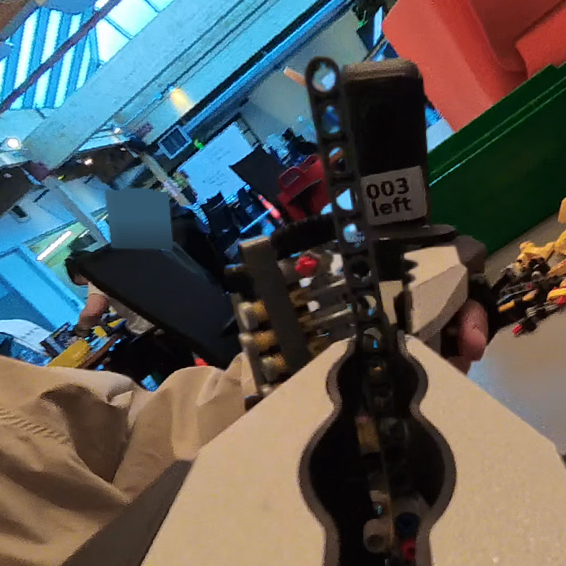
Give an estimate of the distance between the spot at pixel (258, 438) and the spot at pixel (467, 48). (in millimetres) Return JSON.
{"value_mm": 809}

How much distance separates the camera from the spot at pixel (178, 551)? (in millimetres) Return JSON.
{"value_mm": 76}

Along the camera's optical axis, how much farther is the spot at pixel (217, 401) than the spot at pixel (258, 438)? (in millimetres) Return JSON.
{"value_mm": 368}

